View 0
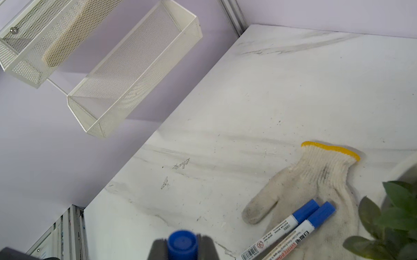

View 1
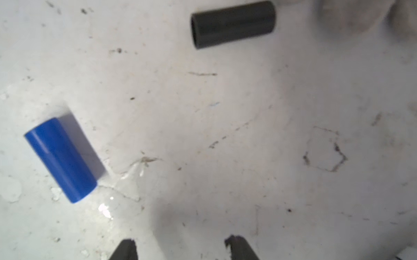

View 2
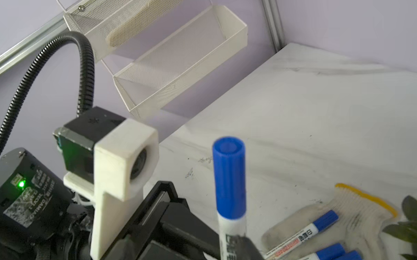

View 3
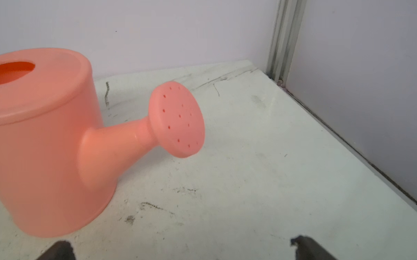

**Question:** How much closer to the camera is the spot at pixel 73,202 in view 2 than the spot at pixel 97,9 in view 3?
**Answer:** 13.3 cm.

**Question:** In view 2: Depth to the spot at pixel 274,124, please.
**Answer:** Around 55.1 cm.

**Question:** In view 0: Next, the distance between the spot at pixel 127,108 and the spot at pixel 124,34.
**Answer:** Around 19.2 cm.

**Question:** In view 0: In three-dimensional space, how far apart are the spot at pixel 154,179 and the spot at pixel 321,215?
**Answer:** Around 35.4 cm.

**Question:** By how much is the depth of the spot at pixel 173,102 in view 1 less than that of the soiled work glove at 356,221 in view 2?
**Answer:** 25.2 cm.

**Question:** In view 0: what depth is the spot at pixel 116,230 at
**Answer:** Around 52.1 cm.

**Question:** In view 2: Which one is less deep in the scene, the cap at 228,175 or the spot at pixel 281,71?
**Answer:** The cap at 228,175.

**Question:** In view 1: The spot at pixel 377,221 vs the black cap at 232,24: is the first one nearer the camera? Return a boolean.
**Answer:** False

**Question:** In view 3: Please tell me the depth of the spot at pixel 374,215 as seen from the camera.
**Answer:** Around 23.4 cm.

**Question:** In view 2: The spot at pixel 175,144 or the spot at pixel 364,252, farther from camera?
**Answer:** The spot at pixel 175,144.

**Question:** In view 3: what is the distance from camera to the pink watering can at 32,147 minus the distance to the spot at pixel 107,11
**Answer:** Around -20.1 cm.

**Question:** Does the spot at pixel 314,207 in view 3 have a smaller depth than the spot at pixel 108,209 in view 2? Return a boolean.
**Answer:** False

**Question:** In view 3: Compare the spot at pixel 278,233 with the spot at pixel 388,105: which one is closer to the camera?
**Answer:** The spot at pixel 278,233.

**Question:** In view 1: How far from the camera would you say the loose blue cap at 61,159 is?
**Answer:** Around 9.2 cm.

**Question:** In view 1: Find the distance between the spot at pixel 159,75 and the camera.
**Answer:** Around 10.2 cm.

